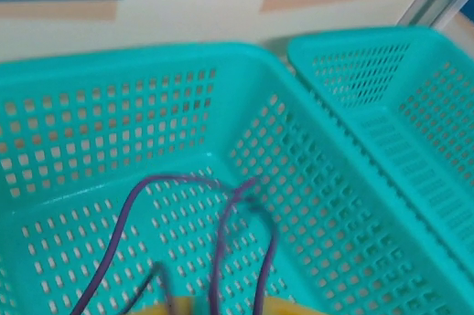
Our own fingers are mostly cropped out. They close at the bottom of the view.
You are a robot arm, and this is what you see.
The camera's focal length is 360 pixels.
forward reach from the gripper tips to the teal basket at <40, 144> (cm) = 16.0
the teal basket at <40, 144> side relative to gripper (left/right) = left
